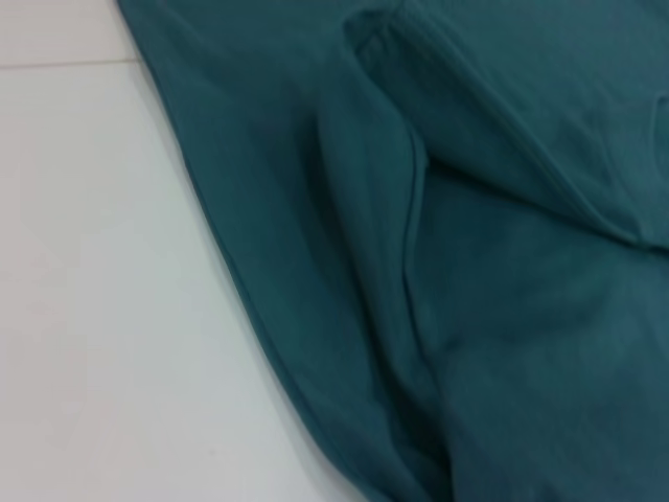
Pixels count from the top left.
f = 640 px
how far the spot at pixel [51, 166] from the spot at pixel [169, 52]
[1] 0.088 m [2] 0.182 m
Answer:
1
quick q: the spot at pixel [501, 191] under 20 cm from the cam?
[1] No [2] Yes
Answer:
1
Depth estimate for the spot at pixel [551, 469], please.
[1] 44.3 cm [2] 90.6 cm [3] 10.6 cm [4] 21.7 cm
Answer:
4
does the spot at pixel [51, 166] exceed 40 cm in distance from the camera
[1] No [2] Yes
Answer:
1
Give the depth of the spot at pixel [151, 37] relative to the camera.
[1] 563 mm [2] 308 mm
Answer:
2
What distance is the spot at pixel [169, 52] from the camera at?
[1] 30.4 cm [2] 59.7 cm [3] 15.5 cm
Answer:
1
